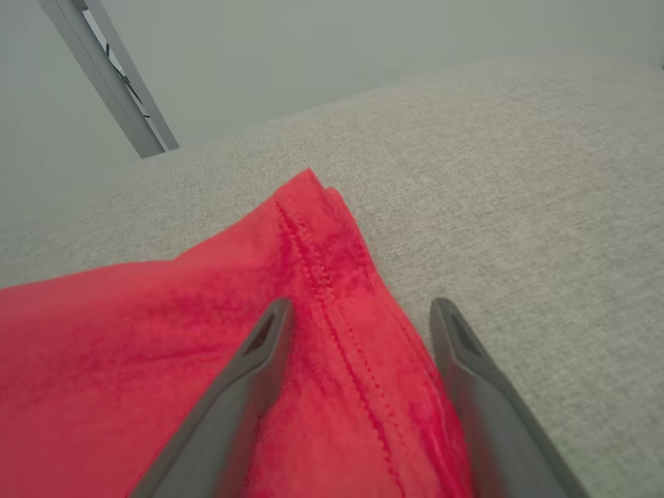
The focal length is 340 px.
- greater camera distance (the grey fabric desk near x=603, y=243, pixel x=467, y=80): pixel x=467, y=80
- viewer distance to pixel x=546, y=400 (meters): 0.076
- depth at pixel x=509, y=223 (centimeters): 12.3
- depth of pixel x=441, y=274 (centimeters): 11.1
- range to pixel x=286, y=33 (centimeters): 51.0
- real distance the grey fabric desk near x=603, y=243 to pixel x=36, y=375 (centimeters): 18.6
